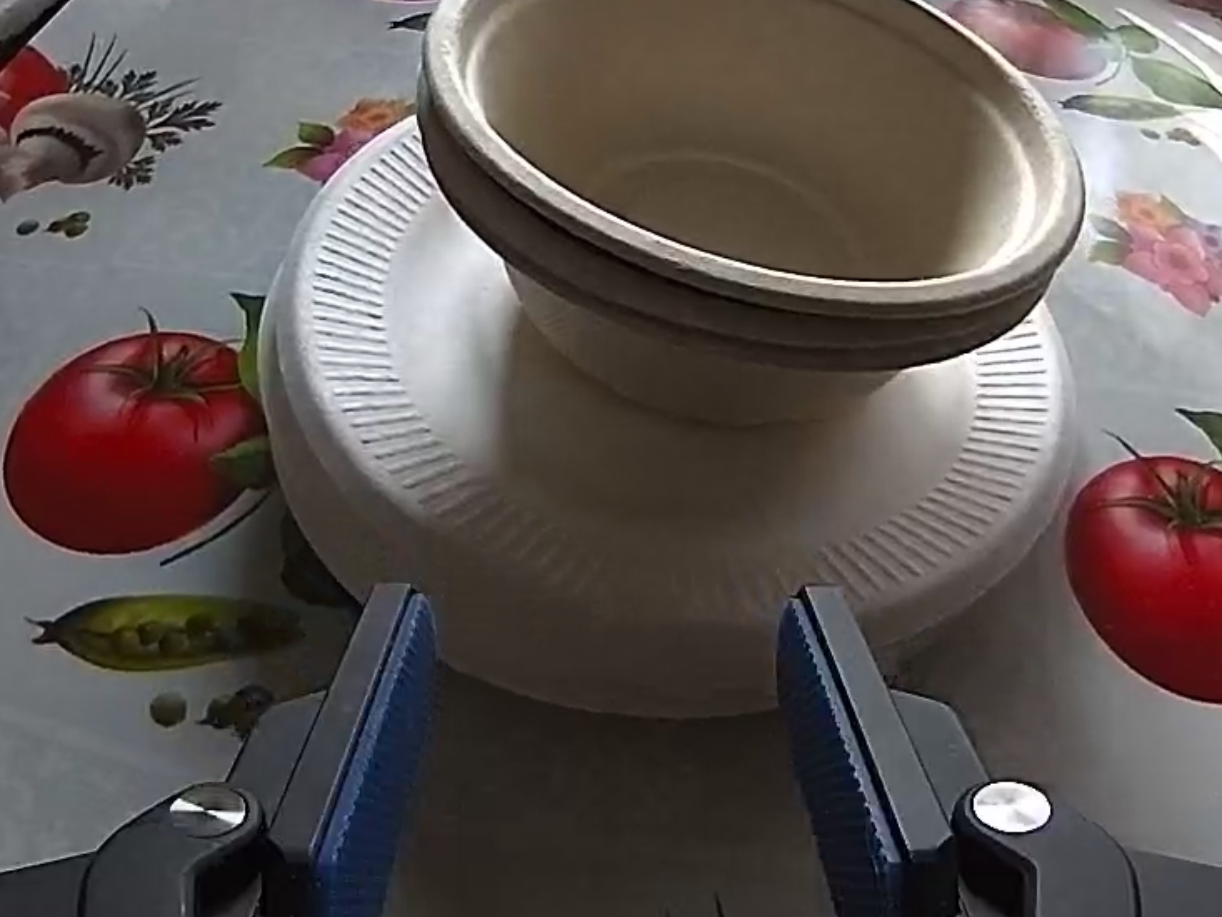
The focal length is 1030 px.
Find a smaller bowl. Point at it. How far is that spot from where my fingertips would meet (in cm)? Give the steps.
Where the fingertips would meet: pixel (594, 620), depth ≈ 13.1 cm
Smaller bowl: pixel (756, 187), depth ≈ 24.2 cm
Forward = object depth − fingertip depth = 24.2 − 13.1 = 11.1 cm
Right of the fingertips ≈ 3.9 cm
Down from the fingertips ≈ -7.5 cm
Total distance = √(forward² + right² + down²) = √(11.1² + 3.9² + (-7.5)²) = 14.0 cm
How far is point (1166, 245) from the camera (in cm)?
28.2
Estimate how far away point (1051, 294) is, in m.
0.264
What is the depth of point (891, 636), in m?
0.167
